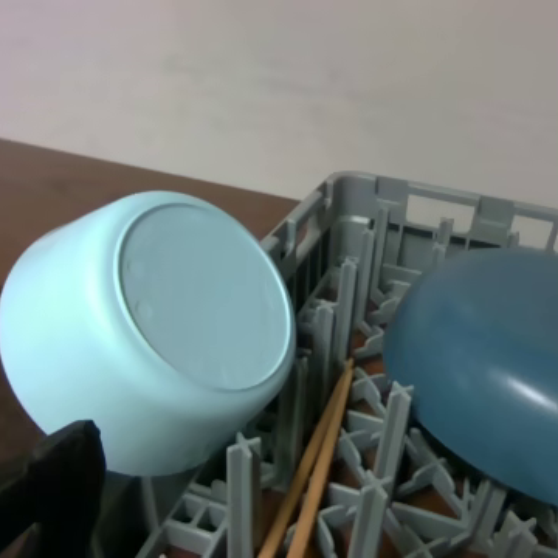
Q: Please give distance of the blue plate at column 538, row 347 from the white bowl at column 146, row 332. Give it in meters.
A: roughly 0.172 meters
